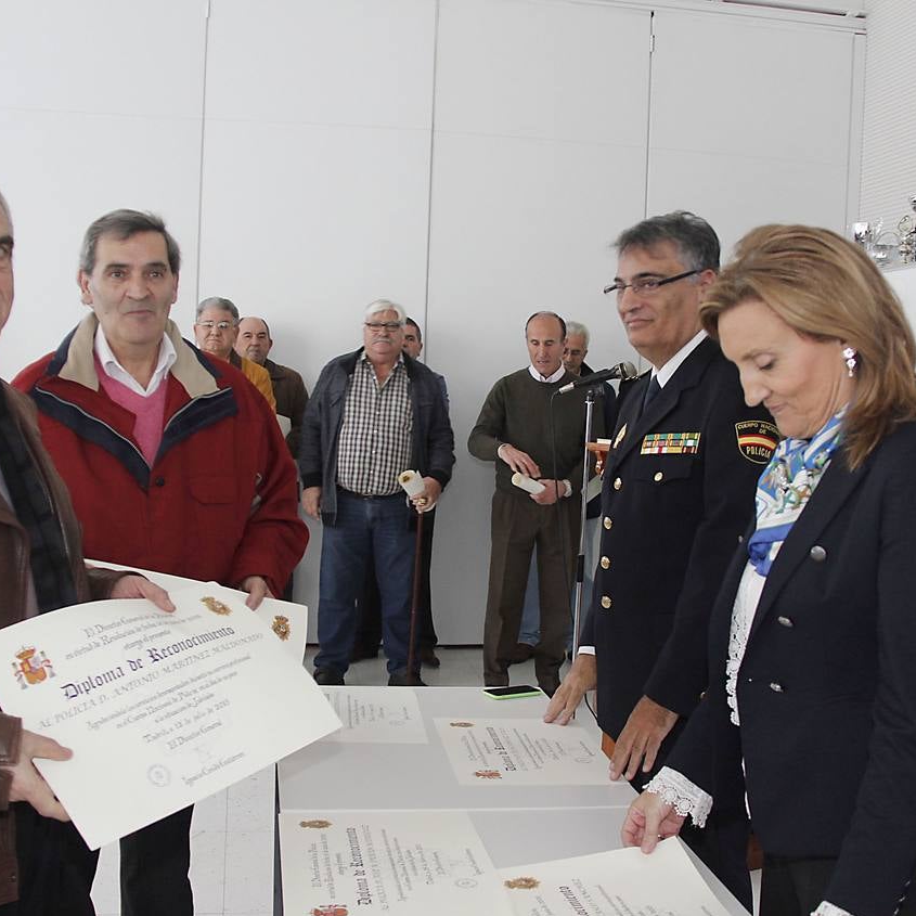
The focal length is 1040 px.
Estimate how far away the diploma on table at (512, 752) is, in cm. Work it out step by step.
Edges: (446, 757), (609, 758)
Actual size across the line of sight ≈ 29.1 cm
Size in pixels = √((609 − 446)² + (758 − 757)²) = 163 px
Depth = focal length × actual size ÷ size in pixels = 1040 × 29.1 ÷ 163 = 185.7 cm
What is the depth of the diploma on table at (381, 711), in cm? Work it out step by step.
Edges: (330, 737), (428, 739)
Actual size across the line of sight ≈ 19.1 cm
Size in pixels = √((428 − 330)² + (739 − 737)²) = 98 px
Depth = focal length × actual size ÷ size in pixels = 1040 × 19.1 ÷ 98 = 202.7 cm
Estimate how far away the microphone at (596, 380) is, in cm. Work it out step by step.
Edges: (557, 390), (636, 371)
Actual size across the line of sight ≈ 28.5 cm
Size in pixels = √((636 − 557)² + (390 − 371)²) = 81 px
Depth = focal length × actual size ÷ size in pixels = 1040 × 28.5 ÷ 81 = 365.9 cm
